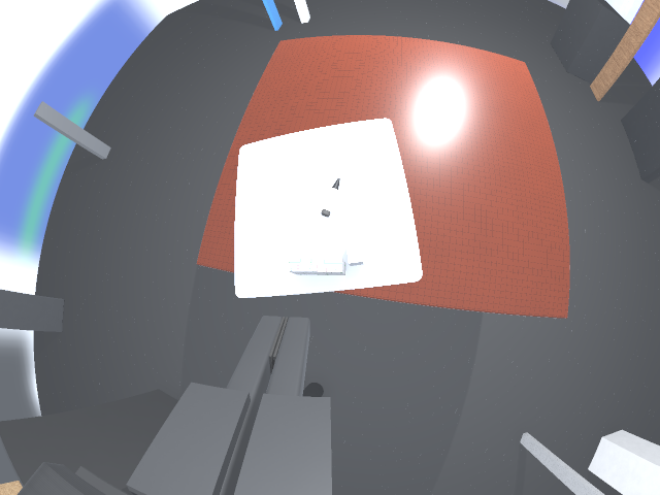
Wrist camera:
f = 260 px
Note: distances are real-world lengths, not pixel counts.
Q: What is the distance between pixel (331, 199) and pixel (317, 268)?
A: 13.9 cm.
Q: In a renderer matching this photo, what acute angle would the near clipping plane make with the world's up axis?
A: 74 deg.
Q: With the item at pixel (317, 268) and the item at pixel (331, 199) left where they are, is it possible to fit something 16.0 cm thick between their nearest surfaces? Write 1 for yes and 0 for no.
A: 0
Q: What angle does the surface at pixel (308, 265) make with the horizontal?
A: 1 deg.
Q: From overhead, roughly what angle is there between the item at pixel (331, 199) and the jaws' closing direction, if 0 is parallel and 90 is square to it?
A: 71 deg.
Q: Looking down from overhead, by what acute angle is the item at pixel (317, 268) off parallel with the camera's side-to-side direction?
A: 2 deg.
